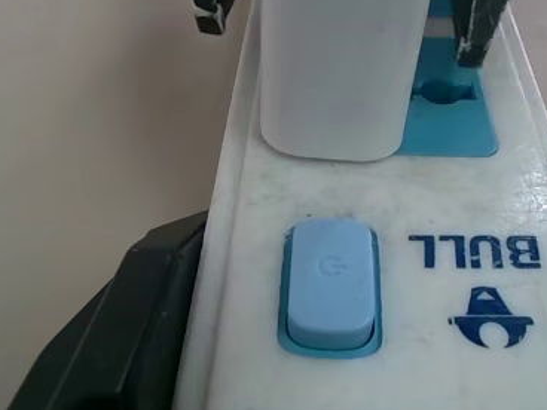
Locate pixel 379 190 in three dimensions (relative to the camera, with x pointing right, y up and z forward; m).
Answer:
(0.017, 0.002, 0.090)

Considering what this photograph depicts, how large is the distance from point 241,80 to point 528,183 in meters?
0.055

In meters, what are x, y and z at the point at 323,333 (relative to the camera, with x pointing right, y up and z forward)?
(0.006, -0.016, 0.072)

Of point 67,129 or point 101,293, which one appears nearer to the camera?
point 101,293

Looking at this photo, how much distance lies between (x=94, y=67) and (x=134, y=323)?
0.353 feet

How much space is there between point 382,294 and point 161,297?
0.094 ft

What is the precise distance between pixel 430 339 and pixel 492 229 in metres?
0.021

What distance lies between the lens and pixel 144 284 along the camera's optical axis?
7.6 centimetres

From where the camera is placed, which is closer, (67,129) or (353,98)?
(353,98)

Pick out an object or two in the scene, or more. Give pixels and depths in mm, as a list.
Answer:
- blue switch [329, 284]: 75 mm

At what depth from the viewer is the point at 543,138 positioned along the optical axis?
0.097 m

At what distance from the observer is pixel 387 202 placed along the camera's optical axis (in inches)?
3.48

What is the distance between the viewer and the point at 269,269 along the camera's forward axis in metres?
0.082

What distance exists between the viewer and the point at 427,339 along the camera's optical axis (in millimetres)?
74

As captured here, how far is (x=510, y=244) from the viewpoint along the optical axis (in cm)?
8.2

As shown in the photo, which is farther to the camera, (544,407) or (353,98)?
(353,98)

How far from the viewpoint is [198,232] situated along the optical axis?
9.1cm

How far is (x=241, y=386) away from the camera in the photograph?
70 mm
